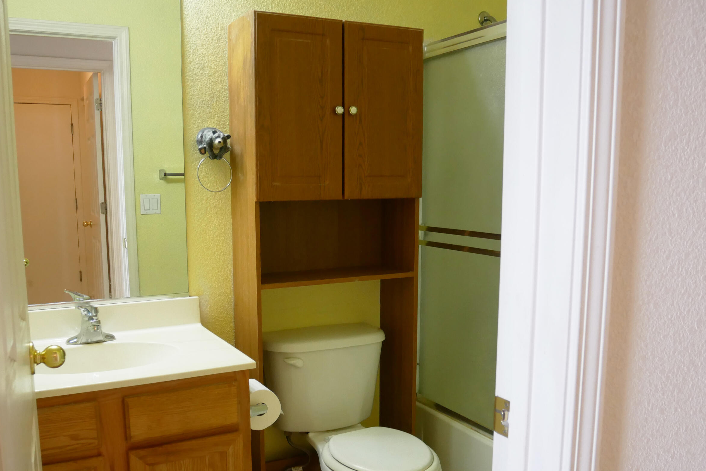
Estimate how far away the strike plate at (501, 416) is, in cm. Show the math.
Edges: (502, 398), (500, 434)
Actual span ≈ 5.6 cm
Apparent span = √((502 − 500)² + (434 − 398)²) = 36 px
Focal length ≈ 620 px
Distance = focal length × actual span / apparent span = 620 × 5.6 / 36 = 96.4 cm
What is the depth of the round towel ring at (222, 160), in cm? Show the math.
Edges: (195, 175), (232, 175)
Actual span ≈ 12.7 cm
Apparent span = 232 − 195 = 37 px
Distance = focal length × actual span / apparent span = 620 × 12.7 / 37 = 212.8 cm
